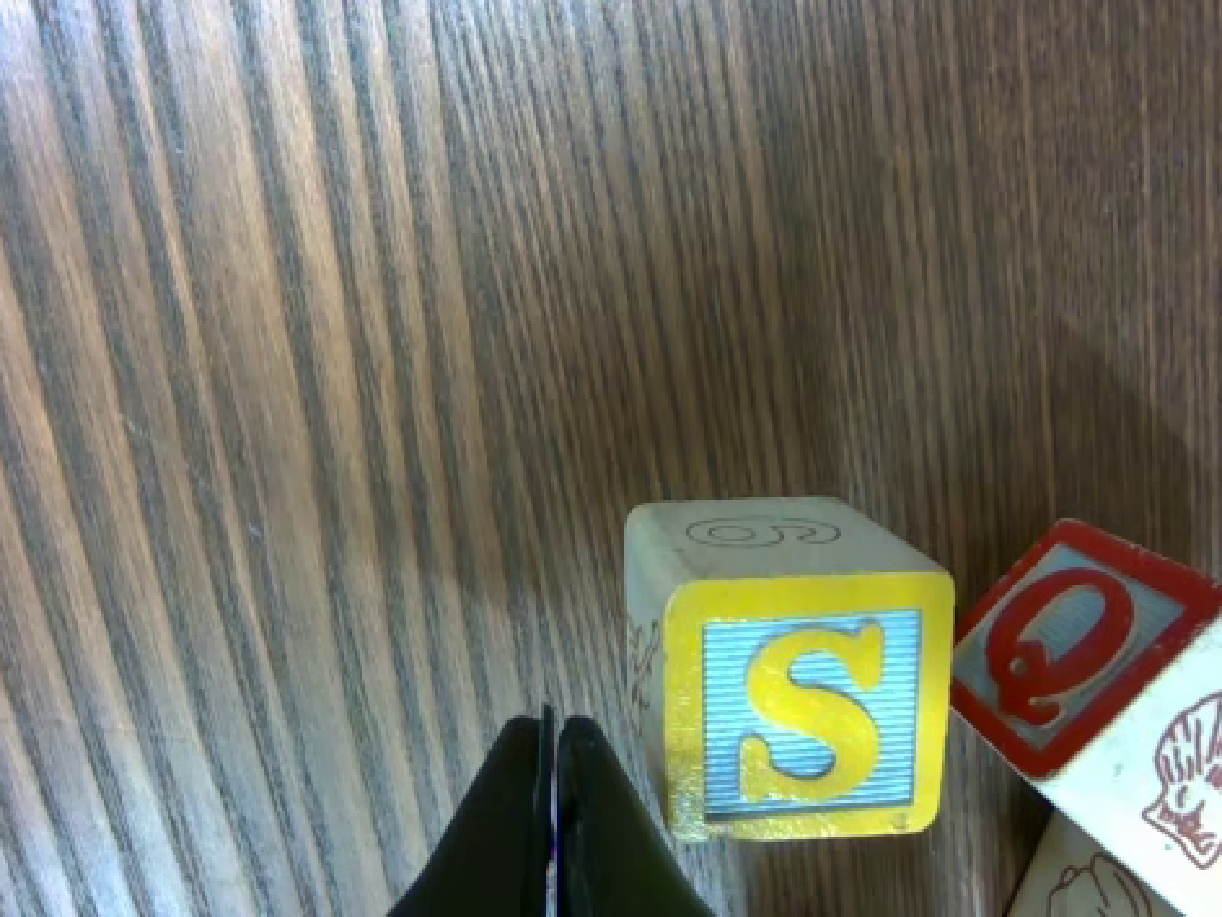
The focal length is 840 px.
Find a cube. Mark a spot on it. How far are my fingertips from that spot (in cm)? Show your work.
Where the fingertips would meet: at (552, 757), depth ~ 9.5 cm
Cube: at (788, 607), depth ~ 8.3 cm
Ahead = object depth - fingertip depth = 8.3 - 9.5 = -1.2 cm
Right of the fingertips ~ 2.3 cm
Down from the fingertips ~ -1.9 cm
Straight-line distance = sqrt(ahead**2 + right**2 + down**2) = sqrt((-1.2)**2 + 2.3**2 + (-1.9)**2) = 3.2 cm
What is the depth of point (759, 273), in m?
0.106
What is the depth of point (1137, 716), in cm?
8.8
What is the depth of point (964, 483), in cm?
11.3
